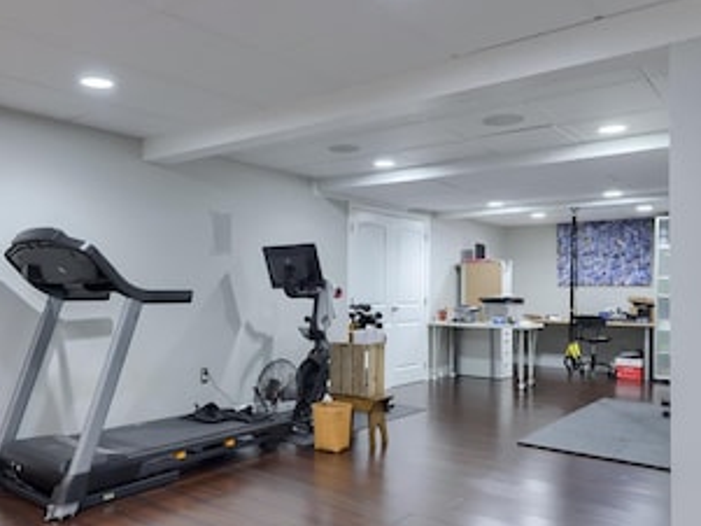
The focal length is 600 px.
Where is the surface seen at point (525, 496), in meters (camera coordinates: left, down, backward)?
(-0.99, 1.37, -3.56)

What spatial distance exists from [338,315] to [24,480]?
3.82m

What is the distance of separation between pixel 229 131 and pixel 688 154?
2758mm

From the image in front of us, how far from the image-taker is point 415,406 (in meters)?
6.30

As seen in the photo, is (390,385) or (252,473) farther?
(390,385)

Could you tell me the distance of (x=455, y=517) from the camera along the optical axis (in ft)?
10.5

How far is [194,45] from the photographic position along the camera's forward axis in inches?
113

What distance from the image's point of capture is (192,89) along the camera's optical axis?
3.48 m

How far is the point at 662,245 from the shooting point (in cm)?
806

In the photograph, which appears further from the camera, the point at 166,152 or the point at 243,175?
the point at 243,175

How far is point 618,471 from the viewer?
4.13m

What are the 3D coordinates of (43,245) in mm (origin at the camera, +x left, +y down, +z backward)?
(1668, -92, -3110)

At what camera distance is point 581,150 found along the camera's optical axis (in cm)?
497

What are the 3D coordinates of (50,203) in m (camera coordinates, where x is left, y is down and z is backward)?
(2.09, -0.41, -3.99)

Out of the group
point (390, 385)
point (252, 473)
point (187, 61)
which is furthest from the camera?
point (390, 385)

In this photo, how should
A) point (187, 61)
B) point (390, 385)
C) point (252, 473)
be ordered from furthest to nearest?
point (390, 385), point (252, 473), point (187, 61)

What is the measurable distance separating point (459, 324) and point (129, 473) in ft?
17.5

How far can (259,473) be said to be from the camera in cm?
396

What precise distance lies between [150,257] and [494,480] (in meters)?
2.98

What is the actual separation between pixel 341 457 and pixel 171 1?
3.25 m

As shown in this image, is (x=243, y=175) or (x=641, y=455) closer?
(x=641, y=455)

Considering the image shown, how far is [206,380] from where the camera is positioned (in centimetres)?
509

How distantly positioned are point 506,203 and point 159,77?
16.6 ft
